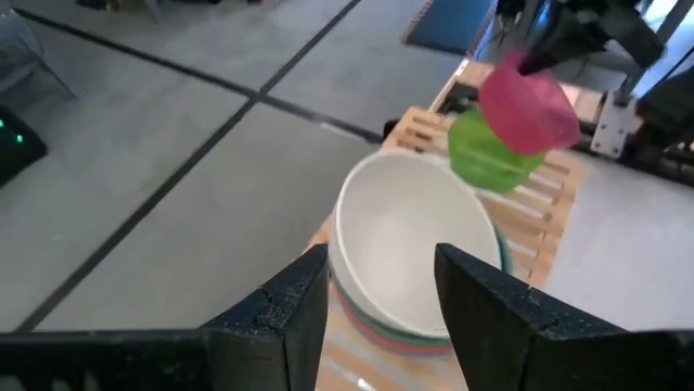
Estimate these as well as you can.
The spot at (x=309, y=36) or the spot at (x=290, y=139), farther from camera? The spot at (x=309, y=36), it's more distant.
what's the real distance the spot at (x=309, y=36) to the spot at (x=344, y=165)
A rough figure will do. I get 1.3 meters.
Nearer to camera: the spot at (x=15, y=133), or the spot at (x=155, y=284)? Should be the spot at (x=155, y=284).
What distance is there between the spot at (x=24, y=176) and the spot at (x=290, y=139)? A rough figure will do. Looks like 1.6 meters.
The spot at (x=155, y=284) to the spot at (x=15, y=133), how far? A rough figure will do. Around 1.4 meters, point to point.
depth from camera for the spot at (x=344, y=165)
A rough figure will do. It's about 1.8 meters away.
